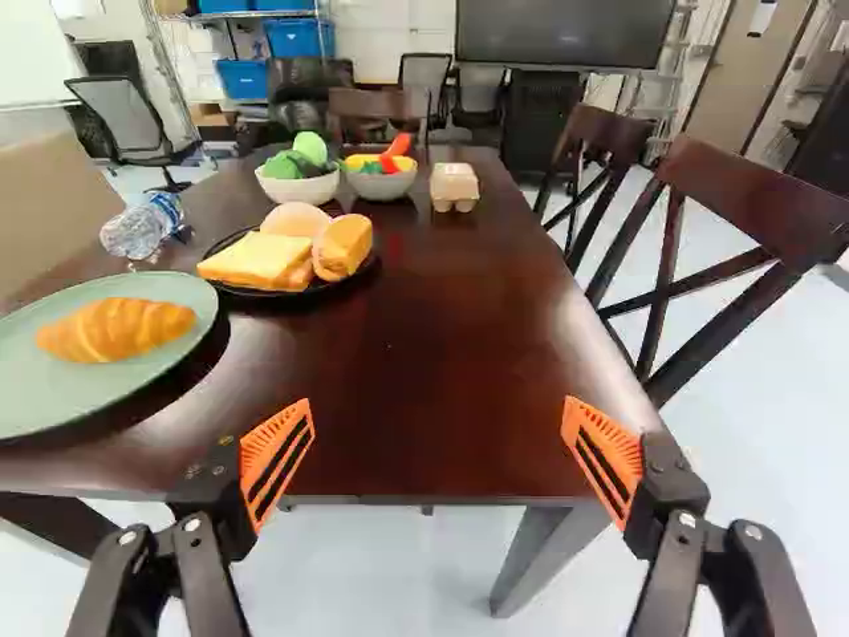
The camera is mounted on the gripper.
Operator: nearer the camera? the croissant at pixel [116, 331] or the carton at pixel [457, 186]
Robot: the croissant
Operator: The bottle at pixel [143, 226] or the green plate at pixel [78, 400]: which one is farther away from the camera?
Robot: Farther: the bottle
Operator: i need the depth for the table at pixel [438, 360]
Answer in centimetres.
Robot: I'd estimate 33.4cm.
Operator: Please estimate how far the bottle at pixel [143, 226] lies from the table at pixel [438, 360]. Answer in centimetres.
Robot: Roughly 49.5cm.
